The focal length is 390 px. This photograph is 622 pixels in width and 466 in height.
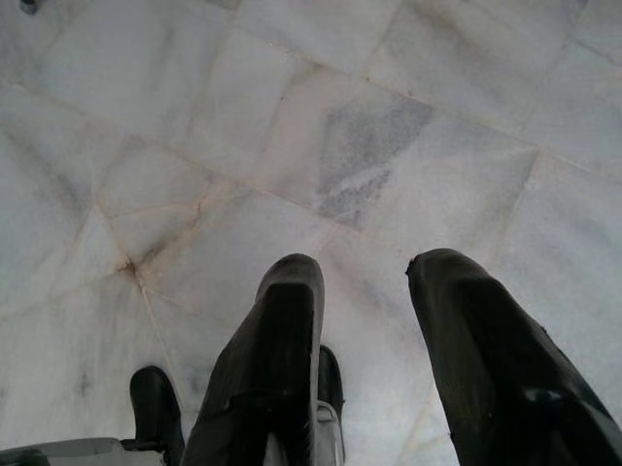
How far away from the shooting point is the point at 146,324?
683 mm

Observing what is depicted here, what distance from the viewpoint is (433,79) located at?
26.74 inches

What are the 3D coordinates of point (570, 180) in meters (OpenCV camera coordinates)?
(0.426, -0.082, 0.630)

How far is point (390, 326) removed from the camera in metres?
0.634

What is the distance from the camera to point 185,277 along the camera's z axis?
2.251ft

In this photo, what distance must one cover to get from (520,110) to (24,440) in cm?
103.7

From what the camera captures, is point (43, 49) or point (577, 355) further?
point (43, 49)

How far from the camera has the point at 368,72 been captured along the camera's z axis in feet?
2.280

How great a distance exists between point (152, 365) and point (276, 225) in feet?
1.066

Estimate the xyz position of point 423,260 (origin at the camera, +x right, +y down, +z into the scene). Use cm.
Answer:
(3.2, 0.9, 10.9)

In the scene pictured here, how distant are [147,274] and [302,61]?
1.573 ft

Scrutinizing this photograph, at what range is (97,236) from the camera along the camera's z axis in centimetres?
71.9

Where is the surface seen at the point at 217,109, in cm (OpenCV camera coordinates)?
(-17.4, -22.5, 72.4)

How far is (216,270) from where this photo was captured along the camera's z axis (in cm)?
68.1

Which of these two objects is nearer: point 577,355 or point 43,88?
point 577,355

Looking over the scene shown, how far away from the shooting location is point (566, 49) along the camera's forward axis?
2.155 feet

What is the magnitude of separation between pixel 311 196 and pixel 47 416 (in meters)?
0.610

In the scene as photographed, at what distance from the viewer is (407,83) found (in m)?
0.684

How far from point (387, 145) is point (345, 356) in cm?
36.6

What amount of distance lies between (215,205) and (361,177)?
0.866 feet
